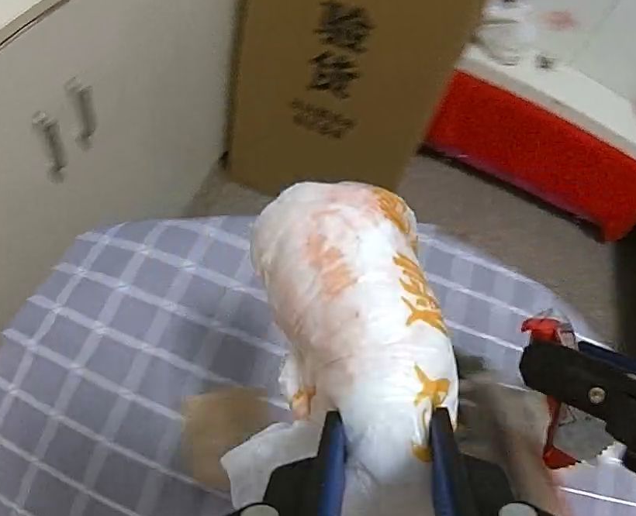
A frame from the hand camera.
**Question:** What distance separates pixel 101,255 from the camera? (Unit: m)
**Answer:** 0.327 m

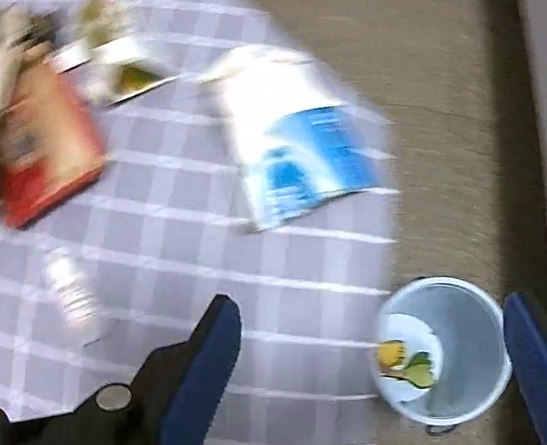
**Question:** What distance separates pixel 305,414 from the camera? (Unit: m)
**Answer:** 0.263 m

